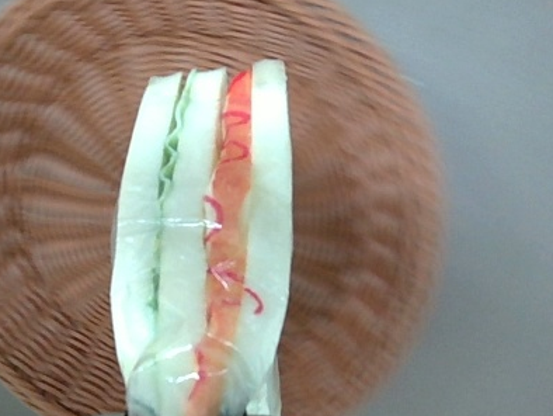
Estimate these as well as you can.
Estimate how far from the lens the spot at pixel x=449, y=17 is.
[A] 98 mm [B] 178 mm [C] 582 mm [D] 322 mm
D
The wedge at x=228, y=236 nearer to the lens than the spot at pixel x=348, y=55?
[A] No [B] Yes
B
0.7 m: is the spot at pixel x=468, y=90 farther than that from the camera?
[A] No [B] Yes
A
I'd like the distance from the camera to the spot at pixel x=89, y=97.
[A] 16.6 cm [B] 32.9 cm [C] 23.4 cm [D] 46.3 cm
B
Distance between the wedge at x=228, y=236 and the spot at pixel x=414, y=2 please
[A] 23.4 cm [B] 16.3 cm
A
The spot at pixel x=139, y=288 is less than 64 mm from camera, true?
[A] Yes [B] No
B
